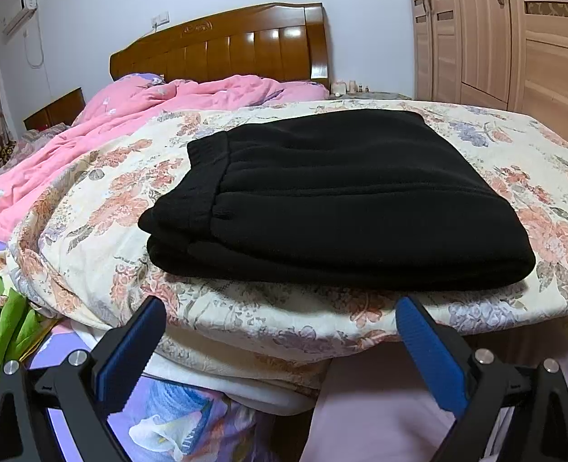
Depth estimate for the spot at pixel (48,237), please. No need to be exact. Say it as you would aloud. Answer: thirty centimetres
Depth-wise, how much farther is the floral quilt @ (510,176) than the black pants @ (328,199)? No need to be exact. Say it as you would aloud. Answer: ten centimetres
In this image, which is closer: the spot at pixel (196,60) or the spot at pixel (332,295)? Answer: the spot at pixel (332,295)
